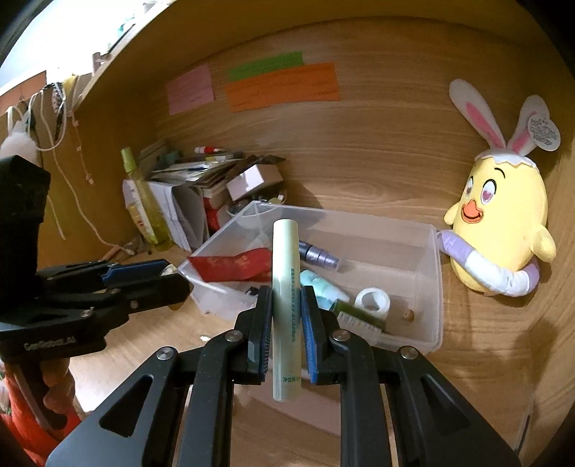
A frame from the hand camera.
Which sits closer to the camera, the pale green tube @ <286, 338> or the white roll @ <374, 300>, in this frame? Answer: the pale green tube
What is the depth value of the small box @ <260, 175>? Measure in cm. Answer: ~34.1 cm
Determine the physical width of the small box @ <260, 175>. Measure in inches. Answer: ~1.5 in
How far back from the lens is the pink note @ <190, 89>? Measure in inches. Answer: ~14.4 in
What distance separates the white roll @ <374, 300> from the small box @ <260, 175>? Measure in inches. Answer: ~9.7 in
